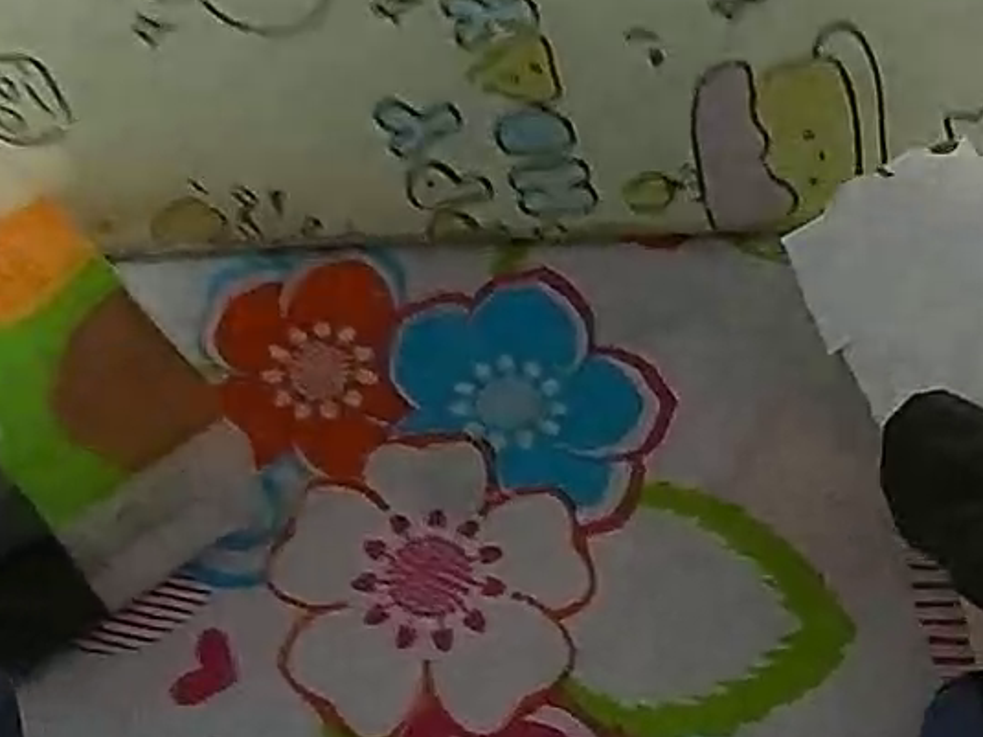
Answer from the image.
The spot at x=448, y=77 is 3.7 cm above the table.
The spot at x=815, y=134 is 2.7 cm above the table.
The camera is 12.8 cm above the table.
